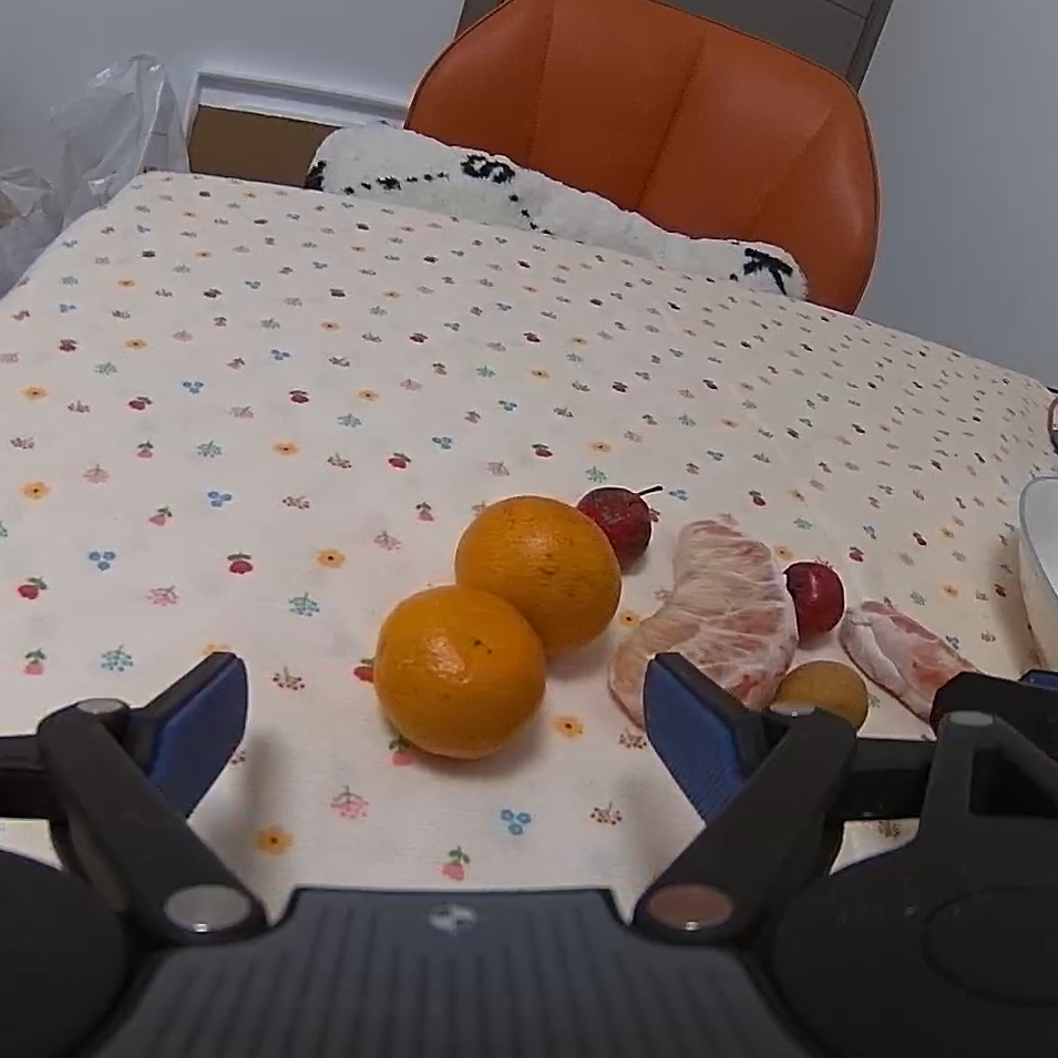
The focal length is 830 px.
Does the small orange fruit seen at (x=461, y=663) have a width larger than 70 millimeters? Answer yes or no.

no

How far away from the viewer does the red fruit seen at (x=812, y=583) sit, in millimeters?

241 millimeters

